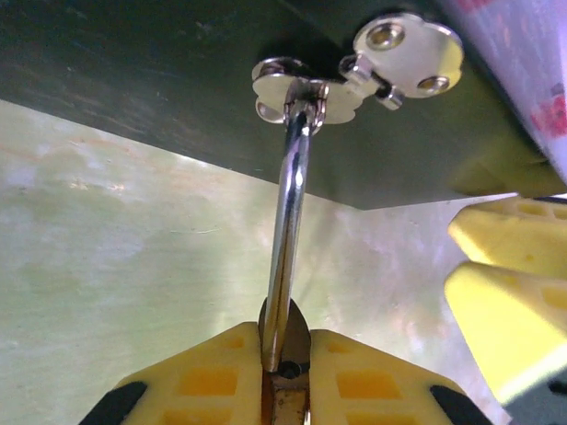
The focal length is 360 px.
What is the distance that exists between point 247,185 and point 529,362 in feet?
0.34

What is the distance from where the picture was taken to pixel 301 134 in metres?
0.07

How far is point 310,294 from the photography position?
0.15 metres

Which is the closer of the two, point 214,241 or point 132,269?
point 132,269

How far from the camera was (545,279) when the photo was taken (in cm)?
11.3

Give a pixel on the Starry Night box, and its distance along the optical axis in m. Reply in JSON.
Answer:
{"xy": [126, 65], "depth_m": 0.067}

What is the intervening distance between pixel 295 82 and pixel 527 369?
0.10 metres

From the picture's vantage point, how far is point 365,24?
0.173ft

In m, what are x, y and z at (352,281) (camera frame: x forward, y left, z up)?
(0.174, -0.033, -0.033)

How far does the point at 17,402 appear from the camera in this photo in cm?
7.8

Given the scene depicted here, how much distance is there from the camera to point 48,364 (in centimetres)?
8.3

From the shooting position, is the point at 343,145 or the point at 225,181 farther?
the point at 225,181

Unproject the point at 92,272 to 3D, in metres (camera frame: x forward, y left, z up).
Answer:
(0.091, 0.049, -0.015)

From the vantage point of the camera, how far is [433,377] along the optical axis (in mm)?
66

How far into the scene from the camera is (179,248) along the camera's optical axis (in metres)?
0.11

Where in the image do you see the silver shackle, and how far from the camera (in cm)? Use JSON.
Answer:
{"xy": [291, 222], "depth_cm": 6.7}

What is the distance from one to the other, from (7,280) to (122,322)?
1.12 inches

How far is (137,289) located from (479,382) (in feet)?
0.96

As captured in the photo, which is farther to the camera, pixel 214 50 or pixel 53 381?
pixel 53 381
